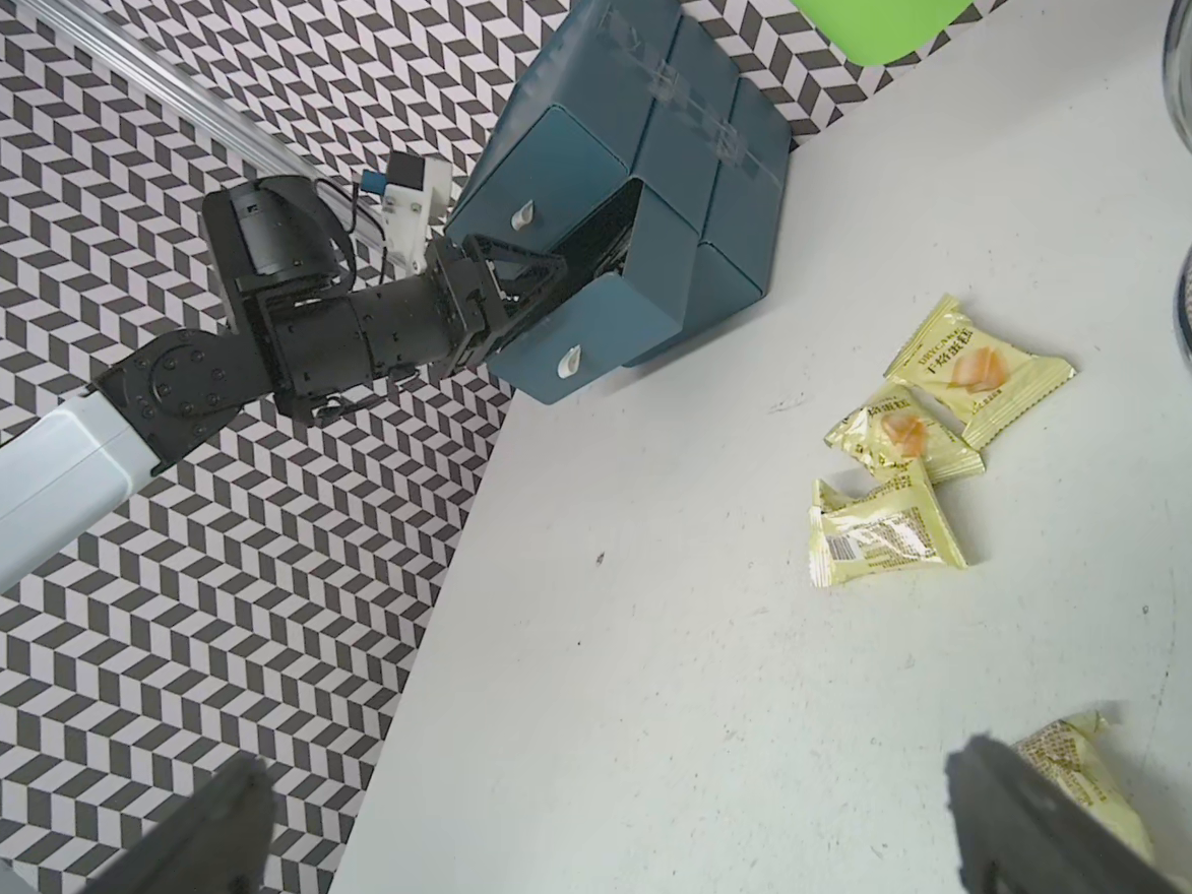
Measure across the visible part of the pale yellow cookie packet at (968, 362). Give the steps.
Actual size ≈ 6.9 cm
Edges: (922, 324), (1026, 411)
Size in the image = sqrt((1026 - 922)^2 + (411 - 324)^2) = 136 px
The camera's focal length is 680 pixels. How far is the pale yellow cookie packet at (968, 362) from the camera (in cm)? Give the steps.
Distance from the camera = focal length * actual size / size in the image = 680 * 6.9 / 136 = 34.5 cm
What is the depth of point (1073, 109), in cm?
39.2
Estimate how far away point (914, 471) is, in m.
0.333
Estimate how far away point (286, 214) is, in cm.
42.6
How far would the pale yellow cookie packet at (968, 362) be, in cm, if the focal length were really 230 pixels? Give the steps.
Distance from the camera = focal length * actual size / size in the image = 230 * 6.9 / 136 = 11.7 cm
